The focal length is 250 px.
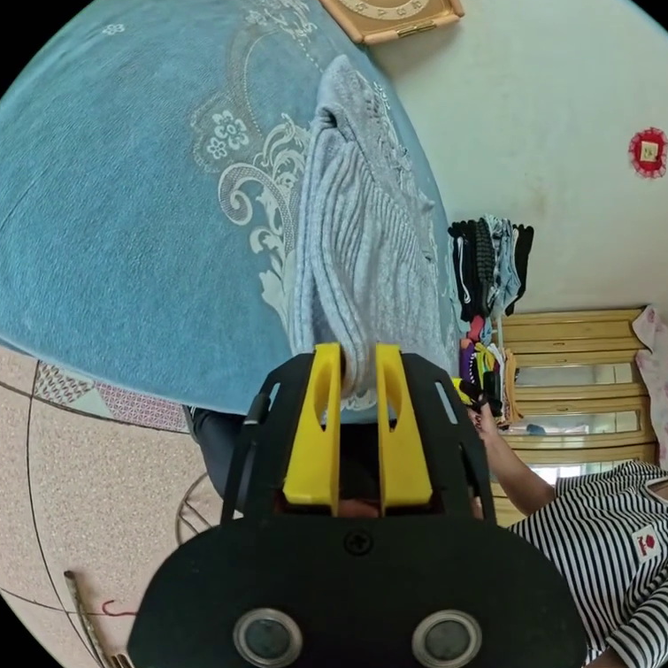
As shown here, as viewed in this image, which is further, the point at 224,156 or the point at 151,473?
the point at 151,473

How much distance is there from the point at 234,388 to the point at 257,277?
4.05 inches

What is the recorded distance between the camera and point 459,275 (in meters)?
1.17

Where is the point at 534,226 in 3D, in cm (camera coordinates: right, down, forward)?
(121.2, -69.9, 113.0)

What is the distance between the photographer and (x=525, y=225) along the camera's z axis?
1.15m

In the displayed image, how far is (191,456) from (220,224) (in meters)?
0.84

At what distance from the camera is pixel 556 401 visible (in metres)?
1.57

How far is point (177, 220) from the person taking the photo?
15.6cm

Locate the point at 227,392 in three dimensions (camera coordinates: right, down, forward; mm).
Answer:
(-96, 51, 208)

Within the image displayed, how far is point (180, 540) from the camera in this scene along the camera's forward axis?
0.60 meters

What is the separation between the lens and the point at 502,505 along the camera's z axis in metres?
1.47

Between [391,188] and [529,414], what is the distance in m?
2.27

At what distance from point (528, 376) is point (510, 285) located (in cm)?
142.1

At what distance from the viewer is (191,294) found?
168 mm

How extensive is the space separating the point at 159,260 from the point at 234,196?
9.6 cm

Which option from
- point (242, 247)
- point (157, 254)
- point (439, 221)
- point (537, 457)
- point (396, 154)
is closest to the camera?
point (157, 254)

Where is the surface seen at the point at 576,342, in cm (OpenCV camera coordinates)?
(220.0, 3.2, 156.7)

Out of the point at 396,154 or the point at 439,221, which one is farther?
the point at 439,221

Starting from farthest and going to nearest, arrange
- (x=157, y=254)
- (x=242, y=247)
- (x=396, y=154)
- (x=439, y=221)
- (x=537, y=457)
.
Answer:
(x=537, y=457)
(x=439, y=221)
(x=396, y=154)
(x=242, y=247)
(x=157, y=254)

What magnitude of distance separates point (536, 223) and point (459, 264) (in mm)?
645

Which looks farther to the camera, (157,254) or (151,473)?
(151,473)

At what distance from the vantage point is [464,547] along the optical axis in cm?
3.8

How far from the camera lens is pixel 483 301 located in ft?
3.83
